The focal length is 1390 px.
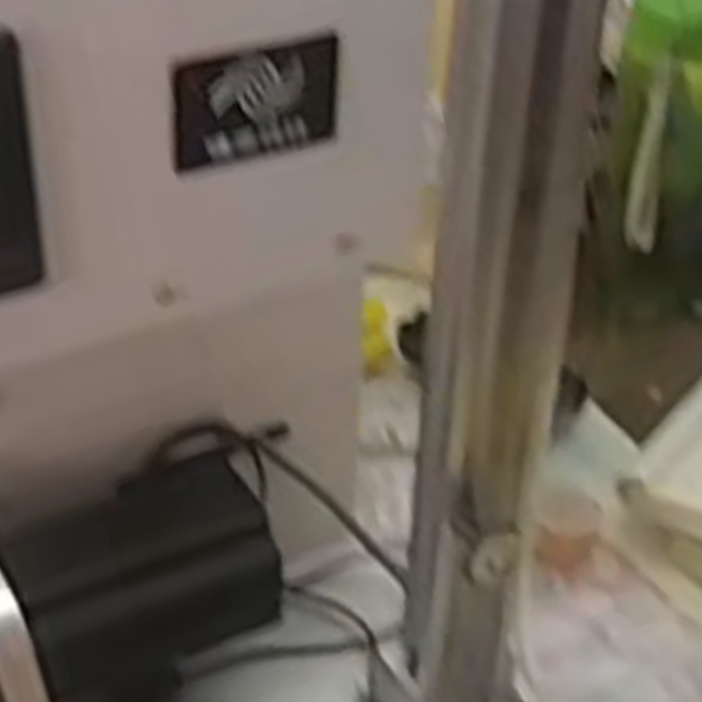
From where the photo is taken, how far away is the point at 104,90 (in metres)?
0.416

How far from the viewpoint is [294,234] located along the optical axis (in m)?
0.483

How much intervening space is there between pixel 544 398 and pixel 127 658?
210 mm

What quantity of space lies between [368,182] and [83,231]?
10.4 centimetres

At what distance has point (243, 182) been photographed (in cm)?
45.7

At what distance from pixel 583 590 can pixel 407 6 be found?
1.037 feet

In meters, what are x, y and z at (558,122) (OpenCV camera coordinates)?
(0.058, -0.064, 0.389)

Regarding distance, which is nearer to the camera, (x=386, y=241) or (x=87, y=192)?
(x=87, y=192)

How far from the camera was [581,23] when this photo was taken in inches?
14.82

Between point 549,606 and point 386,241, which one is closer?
point 386,241

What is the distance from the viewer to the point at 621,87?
764 millimetres

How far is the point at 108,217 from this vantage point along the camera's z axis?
1.434 feet

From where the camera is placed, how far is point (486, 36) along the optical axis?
37.0cm

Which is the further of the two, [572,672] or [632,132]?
[632,132]

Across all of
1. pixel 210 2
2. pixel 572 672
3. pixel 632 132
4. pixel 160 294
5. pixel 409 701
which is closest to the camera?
pixel 210 2

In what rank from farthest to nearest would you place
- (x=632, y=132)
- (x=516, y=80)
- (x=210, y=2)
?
(x=632, y=132)
(x=210, y=2)
(x=516, y=80)

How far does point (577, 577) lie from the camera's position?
0.658 metres

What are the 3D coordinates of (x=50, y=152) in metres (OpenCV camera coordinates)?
(-0.090, -0.059, 0.416)

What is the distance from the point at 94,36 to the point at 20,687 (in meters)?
0.184

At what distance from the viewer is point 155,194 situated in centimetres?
44.2

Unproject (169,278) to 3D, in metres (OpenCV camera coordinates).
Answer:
(-0.060, -0.024, 0.462)

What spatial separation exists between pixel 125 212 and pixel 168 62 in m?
0.050

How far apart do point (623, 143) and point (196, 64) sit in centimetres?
39.6
